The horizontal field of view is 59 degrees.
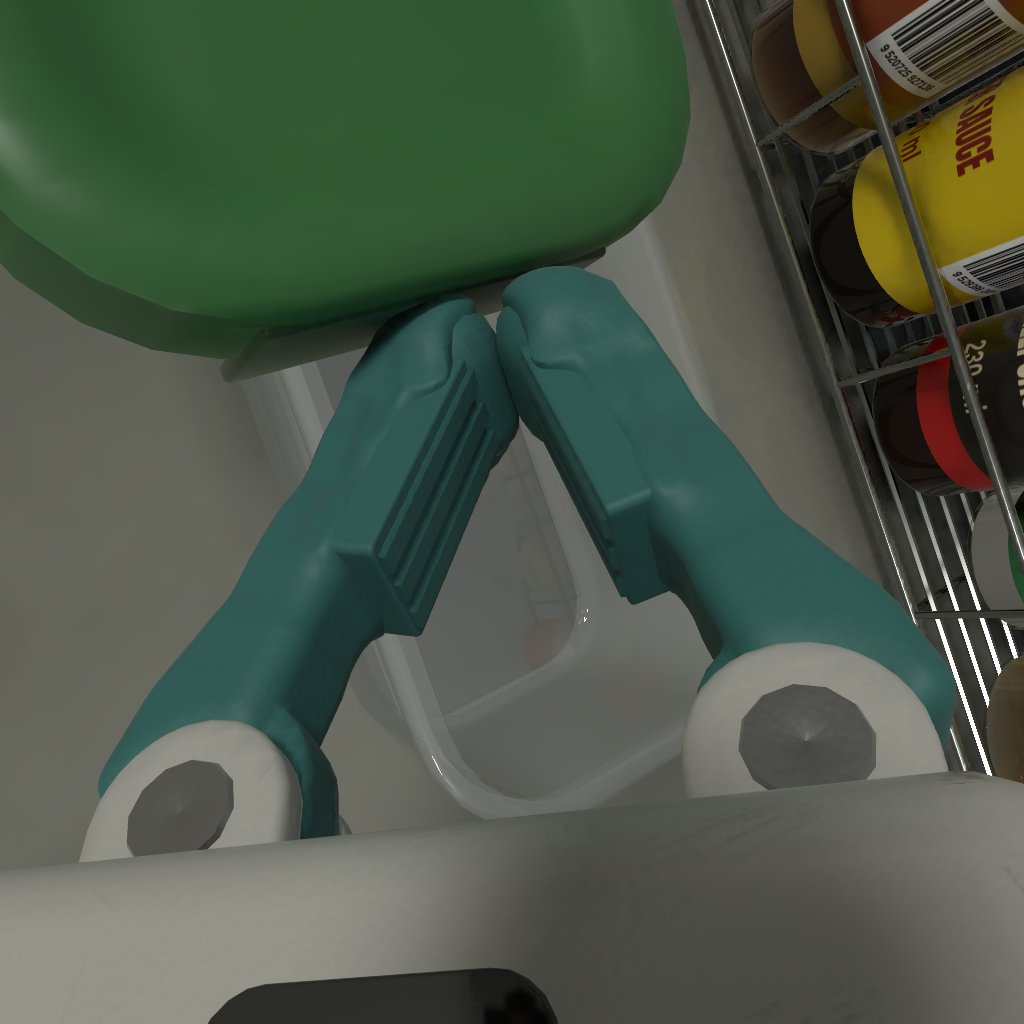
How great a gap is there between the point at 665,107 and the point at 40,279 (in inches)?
3.26

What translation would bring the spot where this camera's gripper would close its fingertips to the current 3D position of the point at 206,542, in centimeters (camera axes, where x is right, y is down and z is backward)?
(-6.7, 2.9, -7.7)

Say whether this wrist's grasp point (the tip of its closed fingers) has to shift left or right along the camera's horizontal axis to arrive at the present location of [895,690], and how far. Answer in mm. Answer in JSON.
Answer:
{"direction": "right", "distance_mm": 28}

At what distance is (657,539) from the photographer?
88mm

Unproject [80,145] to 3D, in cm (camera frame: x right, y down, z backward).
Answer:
(-4.1, -3.5, -8.6)

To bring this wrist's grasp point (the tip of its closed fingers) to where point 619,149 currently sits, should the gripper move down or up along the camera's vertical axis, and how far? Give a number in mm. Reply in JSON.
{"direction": "up", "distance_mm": 25}

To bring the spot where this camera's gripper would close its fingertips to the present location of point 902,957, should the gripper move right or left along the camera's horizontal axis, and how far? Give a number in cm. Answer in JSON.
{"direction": "right", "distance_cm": 1.8}

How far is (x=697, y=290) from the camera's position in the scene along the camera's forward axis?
0.911 ft

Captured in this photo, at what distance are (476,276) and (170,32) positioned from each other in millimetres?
41

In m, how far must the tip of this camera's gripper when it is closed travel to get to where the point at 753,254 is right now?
0.198

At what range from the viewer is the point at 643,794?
24.6 cm

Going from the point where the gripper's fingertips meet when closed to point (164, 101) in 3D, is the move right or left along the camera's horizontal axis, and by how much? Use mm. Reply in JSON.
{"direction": "left", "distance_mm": 36}

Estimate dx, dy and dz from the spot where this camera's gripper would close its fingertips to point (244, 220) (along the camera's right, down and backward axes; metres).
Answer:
(-0.027, -0.008, 0.028)

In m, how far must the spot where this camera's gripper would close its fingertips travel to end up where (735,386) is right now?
0.176

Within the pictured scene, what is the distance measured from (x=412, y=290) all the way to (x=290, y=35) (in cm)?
3.2

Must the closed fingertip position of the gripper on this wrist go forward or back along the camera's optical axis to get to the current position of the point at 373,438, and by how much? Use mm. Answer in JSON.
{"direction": "back", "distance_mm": 19}

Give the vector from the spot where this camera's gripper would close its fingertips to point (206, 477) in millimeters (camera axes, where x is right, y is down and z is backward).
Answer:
(-67, 15, -78)

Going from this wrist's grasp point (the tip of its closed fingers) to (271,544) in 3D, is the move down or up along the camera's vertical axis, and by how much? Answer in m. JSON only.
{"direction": "down", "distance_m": 0.026}

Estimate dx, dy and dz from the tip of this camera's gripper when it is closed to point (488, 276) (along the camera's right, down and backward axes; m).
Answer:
(-0.002, -0.006, 0.011)

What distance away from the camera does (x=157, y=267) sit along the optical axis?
0.289ft
